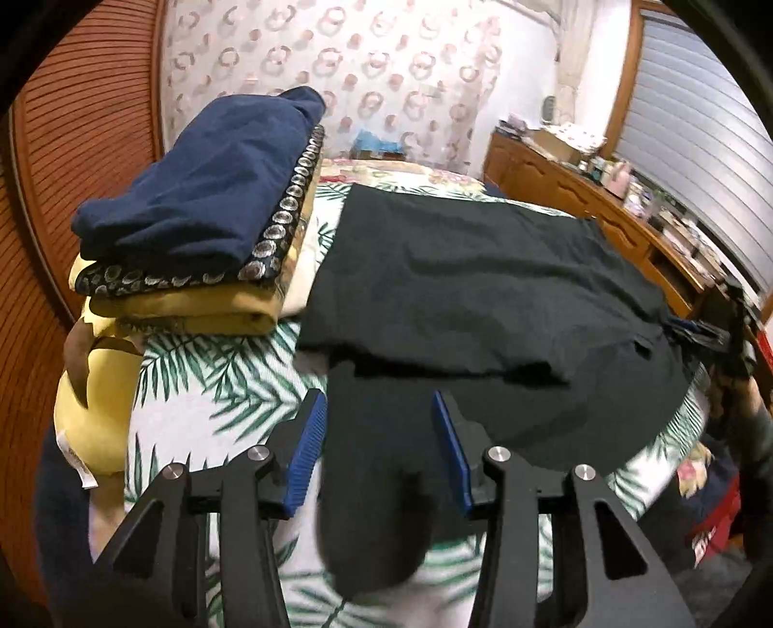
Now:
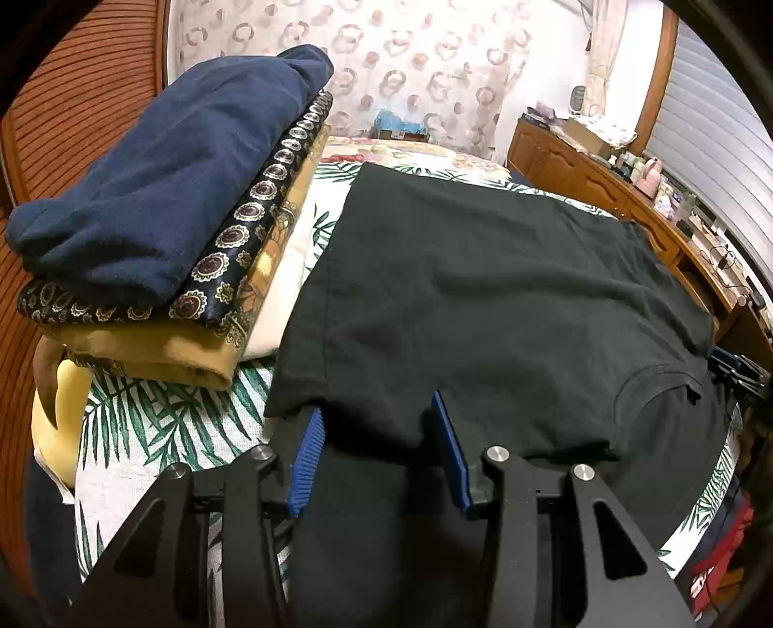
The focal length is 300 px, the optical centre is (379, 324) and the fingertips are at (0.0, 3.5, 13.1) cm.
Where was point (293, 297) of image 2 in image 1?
[311, 277]
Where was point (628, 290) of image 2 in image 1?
[572, 269]
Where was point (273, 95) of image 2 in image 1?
[287, 132]
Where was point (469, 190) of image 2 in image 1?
[438, 202]
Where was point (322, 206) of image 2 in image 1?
[322, 218]
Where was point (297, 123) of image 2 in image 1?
[303, 154]
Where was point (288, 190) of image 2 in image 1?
[302, 204]
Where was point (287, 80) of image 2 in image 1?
[295, 120]
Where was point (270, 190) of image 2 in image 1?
[293, 203]
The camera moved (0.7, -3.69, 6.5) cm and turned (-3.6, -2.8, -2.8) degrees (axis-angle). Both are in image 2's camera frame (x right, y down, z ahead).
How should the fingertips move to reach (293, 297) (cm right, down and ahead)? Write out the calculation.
Same point in image 1: (311, 277)
Lens distortion: small
With the camera's turn undone = (311, 277) rotated by (3.6, 2.8, 2.8) degrees = (328, 255)
Disparity in y = 255 - 297 = -42 px
Pixels from centre = 255 - 324 = -69 px
Depth = (focal length * move down - pixels from centre * move ahead) / disparity = (300 * (-3.69) - (-69) * 6.5) / (-42) = (-1107 - (-448.5)) / (-42) = -658.5 / (-42) = 15.7 cm
Right of the camera ≈ -4.7 cm
Down from the camera ≈ -1.5 cm
From the fingertips = (right, down, depth) - fingertips = (-4.7, -1.5, 15.7) - (0.0, 3.5, 13.1) = (-4.7, -5.0, 2.6) cm
Between the fingers? no
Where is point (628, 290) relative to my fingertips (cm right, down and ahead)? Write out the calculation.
Same point in image 1: (572, 269)
Lens distortion: noticeable, but triangulation still works here
With the camera's turn undone = (572, 269) rotated by (3.6, 2.8, 2.8) degrees = (599, 257)
Disparity in y = 257 - 290 = -33 px
Pixels from centre = 257 - 324 = -67 px
Depth = (focal length * move down - pixels from centre * move ahead) / disparity = (300 * (-3.69) - (-67) * 6.5) / (-33) = (-1107 - (-435.5)) / (-33) = -671.5 / (-33) = 20.3 cm
Right of the camera ≈ 22.9 cm
Down from the camera ≈ -3.2 cm
From the fingertips = (right, down, depth) - fingertips = (22.9, -3.2, 20.3) - (0.0, 3.5, 13.1) = (22.9, -6.7, 7.2) cm
Between the fingers? no
